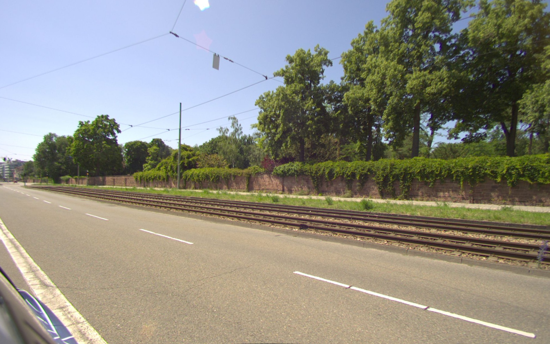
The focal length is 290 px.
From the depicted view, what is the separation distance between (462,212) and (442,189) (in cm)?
803

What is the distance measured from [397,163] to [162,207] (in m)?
15.7

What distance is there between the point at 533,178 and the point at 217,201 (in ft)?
58.4

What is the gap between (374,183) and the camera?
70.5ft

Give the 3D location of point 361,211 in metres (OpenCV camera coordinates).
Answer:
(4.08, 1.76, 12.92)

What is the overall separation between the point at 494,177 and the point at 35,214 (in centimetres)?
2312

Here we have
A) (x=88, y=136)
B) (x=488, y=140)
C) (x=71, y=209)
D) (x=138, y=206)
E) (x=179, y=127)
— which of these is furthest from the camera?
(x=88, y=136)

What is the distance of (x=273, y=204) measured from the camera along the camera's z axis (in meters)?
16.6

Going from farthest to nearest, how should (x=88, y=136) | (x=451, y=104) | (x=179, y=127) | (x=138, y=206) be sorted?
1. (x=88, y=136)
2. (x=179, y=127)
3. (x=451, y=104)
4. (x=138, y=206)

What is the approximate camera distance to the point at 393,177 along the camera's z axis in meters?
20.2

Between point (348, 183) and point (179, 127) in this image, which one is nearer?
point (348, 183)

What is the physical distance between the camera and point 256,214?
12.7 metres

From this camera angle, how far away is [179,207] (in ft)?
49.3

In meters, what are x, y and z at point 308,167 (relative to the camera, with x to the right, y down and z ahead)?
(3.31, -0.30, 24.95)

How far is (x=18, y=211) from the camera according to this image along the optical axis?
12568 millimetres

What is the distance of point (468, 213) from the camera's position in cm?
1118

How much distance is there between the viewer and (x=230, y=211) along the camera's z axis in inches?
480

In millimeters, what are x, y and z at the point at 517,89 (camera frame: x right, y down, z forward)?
(17851, -5762, 20690)

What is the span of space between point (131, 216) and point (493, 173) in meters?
19.2

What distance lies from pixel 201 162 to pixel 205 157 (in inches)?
59.1

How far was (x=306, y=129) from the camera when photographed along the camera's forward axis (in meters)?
26.4

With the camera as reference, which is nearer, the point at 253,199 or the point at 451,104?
the point at 253,199

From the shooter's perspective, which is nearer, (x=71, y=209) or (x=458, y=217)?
(x=458, y=217)
